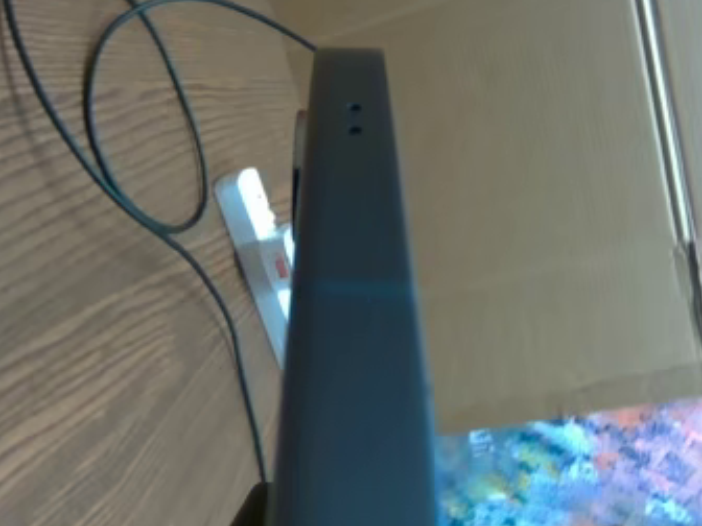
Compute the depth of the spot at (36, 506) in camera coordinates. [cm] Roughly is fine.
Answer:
29
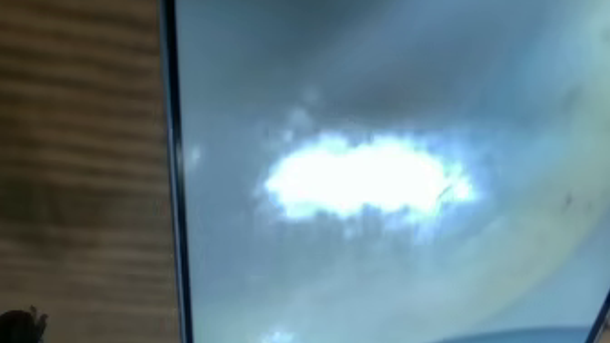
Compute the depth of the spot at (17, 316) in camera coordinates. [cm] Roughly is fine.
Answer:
9
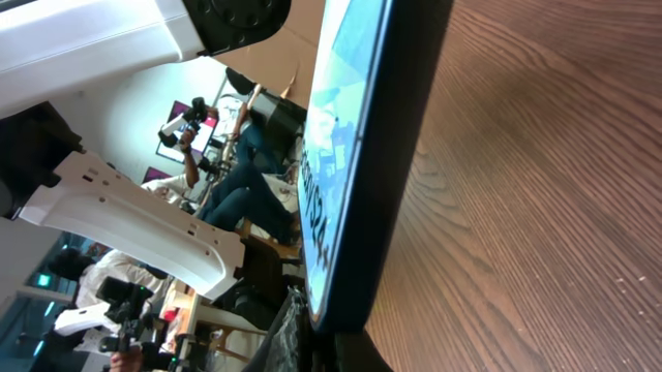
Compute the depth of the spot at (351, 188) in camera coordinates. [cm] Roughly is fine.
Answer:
5
